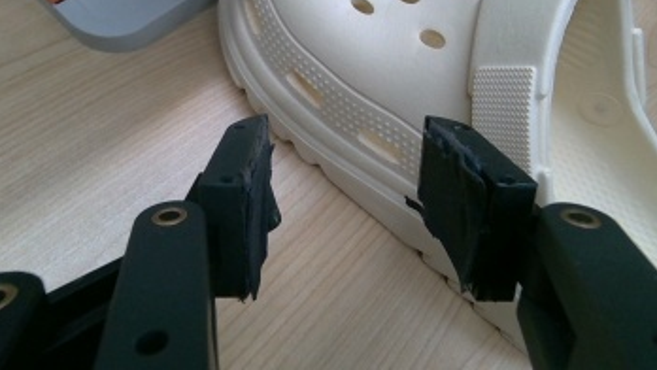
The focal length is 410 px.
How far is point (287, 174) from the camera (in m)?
0.18
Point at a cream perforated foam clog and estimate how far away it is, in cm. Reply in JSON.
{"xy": [393, 23], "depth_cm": 13.9}
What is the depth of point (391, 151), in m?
0.15
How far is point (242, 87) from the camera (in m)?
0.19
